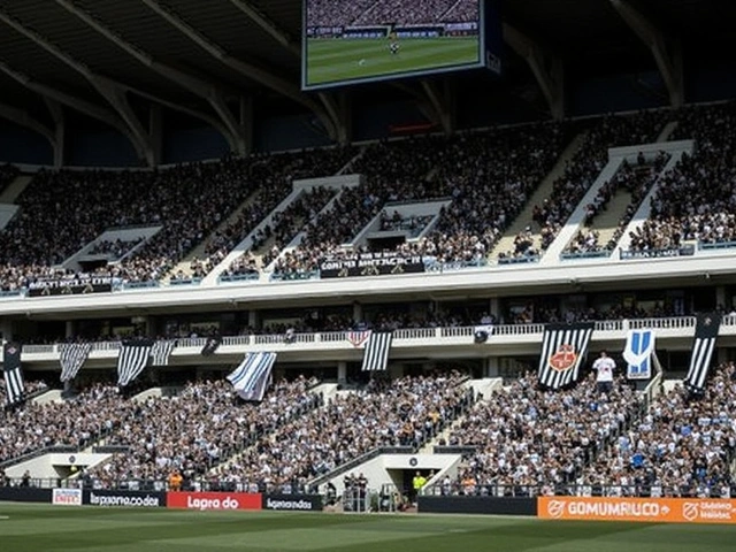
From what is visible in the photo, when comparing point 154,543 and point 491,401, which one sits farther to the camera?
point 491,401

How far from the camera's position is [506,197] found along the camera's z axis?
69312mm

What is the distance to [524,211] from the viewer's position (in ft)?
226

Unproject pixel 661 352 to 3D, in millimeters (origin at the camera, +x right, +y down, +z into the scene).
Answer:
(12842, 3342, 59438)

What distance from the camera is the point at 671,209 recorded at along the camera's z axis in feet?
200

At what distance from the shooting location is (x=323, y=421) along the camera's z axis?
197 ft

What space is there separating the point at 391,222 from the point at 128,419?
16.9 metres

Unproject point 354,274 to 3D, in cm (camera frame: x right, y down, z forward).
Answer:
(-64, -8, 6588)

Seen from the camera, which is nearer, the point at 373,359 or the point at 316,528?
the point at 316,528

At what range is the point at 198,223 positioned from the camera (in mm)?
79188

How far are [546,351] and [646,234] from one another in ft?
22.5

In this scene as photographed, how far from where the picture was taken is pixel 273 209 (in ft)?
255

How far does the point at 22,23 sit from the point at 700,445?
47296mm

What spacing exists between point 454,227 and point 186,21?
63.5 ft

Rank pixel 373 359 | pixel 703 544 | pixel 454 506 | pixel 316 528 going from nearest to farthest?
pixel 703 544 → pixel 316 528 → pixel 454 506 → pixel 373 359

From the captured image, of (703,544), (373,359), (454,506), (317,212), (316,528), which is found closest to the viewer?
(703,544)

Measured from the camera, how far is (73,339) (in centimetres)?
7619

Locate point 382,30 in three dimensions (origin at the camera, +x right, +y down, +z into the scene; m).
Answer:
(0.73, -12.49, 69.19)

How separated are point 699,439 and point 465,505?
28.5ft

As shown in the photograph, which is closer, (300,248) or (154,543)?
(154,543)

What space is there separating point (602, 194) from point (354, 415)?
16.6 metres

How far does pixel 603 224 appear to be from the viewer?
210ft

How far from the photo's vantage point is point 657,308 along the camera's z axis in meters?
60.9
